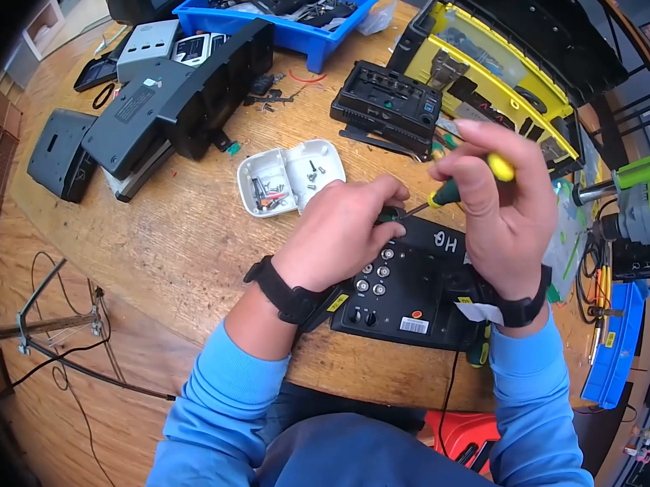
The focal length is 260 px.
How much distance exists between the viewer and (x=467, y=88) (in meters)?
0.282

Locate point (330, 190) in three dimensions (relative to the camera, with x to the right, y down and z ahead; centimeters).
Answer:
(0.4, -4.8, 23.5)

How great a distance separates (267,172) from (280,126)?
72 millimetres

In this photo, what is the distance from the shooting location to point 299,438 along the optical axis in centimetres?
29.8

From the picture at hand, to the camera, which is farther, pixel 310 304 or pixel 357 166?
pixel 357 166

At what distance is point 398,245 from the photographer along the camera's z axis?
0.939 feet

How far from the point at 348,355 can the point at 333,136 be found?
0.284 meters

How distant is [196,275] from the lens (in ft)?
0.950

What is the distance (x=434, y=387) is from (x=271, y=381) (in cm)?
23.1

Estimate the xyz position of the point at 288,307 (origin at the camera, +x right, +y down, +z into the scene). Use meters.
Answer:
(-0.031, 0.052, 0.211)

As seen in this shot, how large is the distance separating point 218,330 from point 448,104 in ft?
1.401

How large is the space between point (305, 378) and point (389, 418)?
33.9 cm

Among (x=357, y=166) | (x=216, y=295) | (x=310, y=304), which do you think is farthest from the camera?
(x=357, y=166)

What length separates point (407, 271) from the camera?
28.8cm

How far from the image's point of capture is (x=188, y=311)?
0.924 ft

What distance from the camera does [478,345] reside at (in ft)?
0.951

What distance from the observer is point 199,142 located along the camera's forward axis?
0.284m

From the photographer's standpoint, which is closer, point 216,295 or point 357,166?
point 216,295

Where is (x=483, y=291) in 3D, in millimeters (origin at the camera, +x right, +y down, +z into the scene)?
(133, 41, 190)

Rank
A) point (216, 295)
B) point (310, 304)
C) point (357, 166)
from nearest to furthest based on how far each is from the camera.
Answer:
1. point (310, 304)
2. point (216, 295)
3. point (357, 166)

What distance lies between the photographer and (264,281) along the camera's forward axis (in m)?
0.216

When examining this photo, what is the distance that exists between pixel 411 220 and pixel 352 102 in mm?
170
